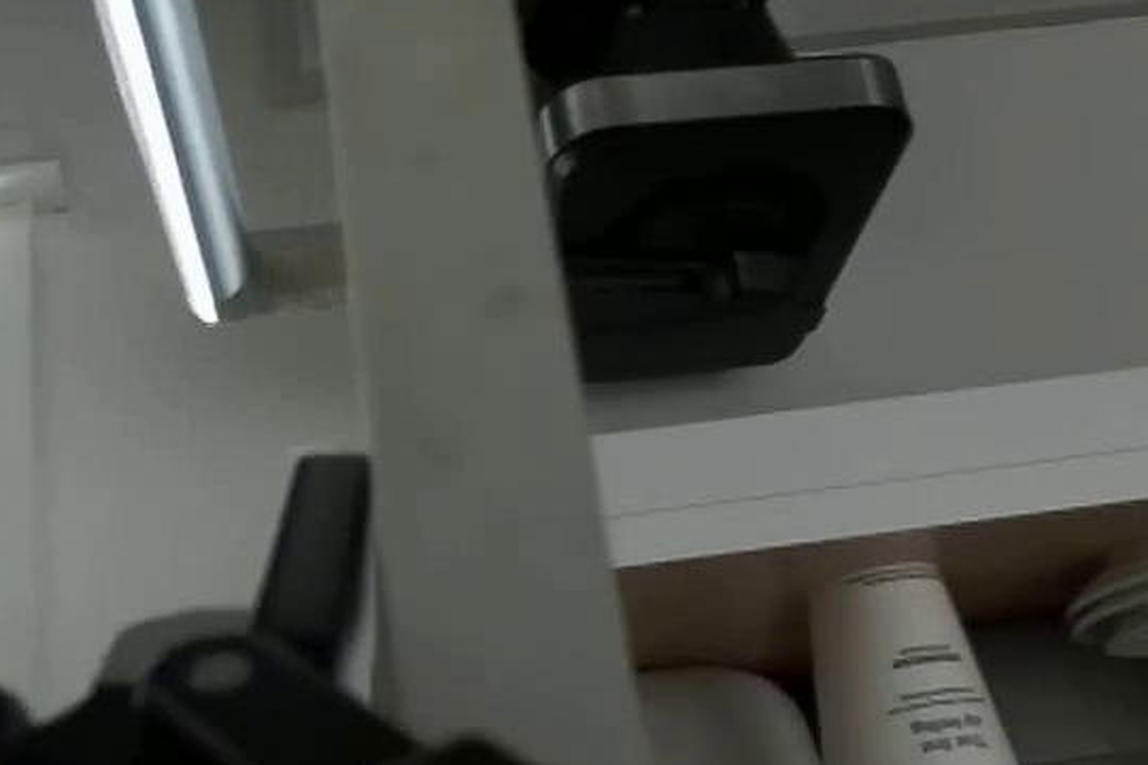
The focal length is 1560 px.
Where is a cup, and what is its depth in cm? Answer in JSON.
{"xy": [921, 708], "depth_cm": 56.9}
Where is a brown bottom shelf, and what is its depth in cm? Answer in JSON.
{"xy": [728, 600], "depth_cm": 60.4}
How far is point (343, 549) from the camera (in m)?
0.14
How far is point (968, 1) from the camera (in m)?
1.09
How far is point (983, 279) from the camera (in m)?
1.01
